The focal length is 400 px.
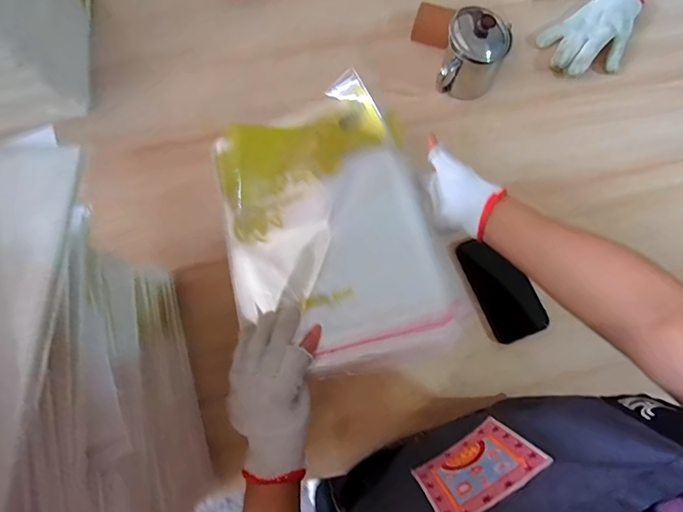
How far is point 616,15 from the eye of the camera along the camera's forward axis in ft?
2.095

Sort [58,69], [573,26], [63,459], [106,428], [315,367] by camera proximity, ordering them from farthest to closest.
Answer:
[573,26] > [58,69] > [315,367] > [106,428] > [63,459]

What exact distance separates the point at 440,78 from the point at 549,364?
1.420 ft

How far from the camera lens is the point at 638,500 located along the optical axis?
0.660 ft

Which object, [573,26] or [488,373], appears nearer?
[488,373]

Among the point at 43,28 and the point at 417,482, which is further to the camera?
the point at 43,28

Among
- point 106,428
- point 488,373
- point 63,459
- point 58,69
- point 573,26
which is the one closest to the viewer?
point 63,459

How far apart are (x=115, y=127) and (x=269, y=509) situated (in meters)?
0.575

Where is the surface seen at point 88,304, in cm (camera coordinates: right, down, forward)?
(-20.5, 3.9, 32.1)

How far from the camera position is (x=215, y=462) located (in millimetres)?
502

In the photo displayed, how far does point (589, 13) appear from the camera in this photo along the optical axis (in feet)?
2.123

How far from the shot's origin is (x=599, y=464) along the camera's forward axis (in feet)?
0.770

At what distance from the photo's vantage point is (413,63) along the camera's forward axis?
2.116 feet

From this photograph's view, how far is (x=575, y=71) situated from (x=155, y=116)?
66.7cm

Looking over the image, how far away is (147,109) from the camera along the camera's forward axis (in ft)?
2.062

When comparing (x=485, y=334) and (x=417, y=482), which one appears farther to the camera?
(x=485, y=334)

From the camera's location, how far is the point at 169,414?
0.431 meters

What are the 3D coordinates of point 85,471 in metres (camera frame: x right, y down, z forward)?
(-0.182, 0.154, 0.282)

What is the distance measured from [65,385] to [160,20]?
614 mm

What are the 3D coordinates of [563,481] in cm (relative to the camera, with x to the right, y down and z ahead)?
(13.2, 13.4, 23.6)

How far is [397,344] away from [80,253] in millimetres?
306

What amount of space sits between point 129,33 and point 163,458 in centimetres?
65.3

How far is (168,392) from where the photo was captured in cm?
44.4
